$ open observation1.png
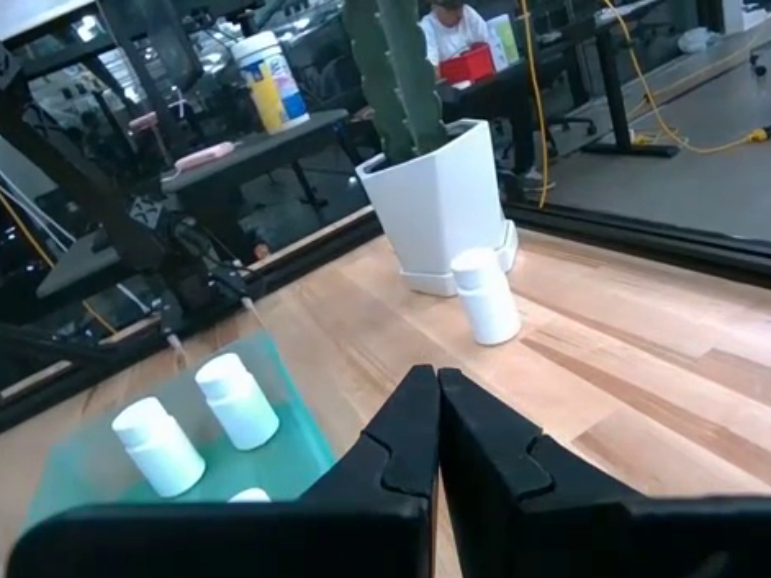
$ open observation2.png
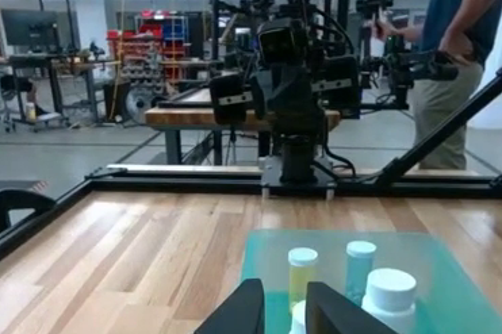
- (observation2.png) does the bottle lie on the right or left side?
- right
